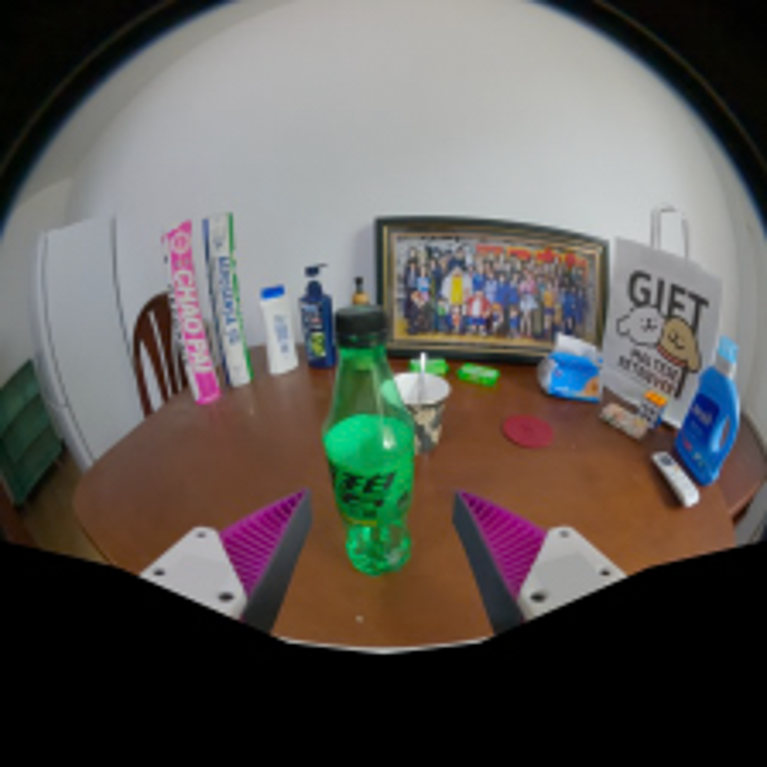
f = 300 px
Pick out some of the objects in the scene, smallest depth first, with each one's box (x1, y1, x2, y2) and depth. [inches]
green plastic bottle: [322, 305, 414, 575], 7.1 in
paper cup: [394, 373, 452, 452], 14.9 in
red round coaster: [503, 414, 555, 449], 18.1 in
blue tissue pack: [538, 339, 603, 401], 21.0 in
pink box: [161, 219, 219, 404], 21.2 in
white lotion bottle: [260, 284, 298, 373], 24.8 in
blue detergent bottle: [298, 264, 336, 366], 25.3 in
framed group photo: [377, 216, 609, 360], 26.7 in
wooden chair: [134, 294, 188, 418], 31.4 in

